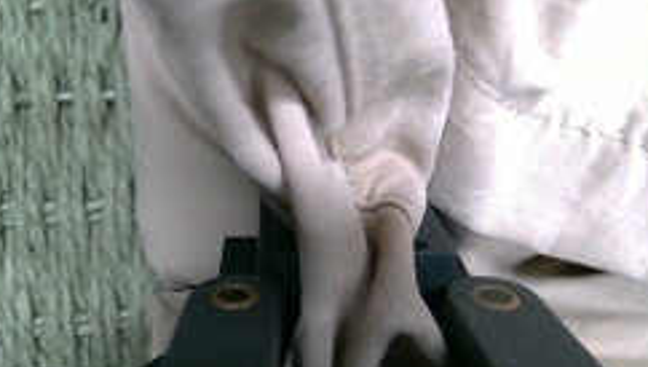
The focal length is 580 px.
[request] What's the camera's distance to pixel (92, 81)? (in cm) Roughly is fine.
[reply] 12cm.
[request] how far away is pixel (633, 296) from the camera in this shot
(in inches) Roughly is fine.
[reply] I'd say 5in.
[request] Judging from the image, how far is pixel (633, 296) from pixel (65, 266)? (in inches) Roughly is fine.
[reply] Around 5in, point to point.
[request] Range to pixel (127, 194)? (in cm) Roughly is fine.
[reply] Roughly 12cm.
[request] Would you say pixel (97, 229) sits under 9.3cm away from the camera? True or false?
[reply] False
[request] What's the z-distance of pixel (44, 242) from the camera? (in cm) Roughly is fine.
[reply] Somewhere near 12cm.
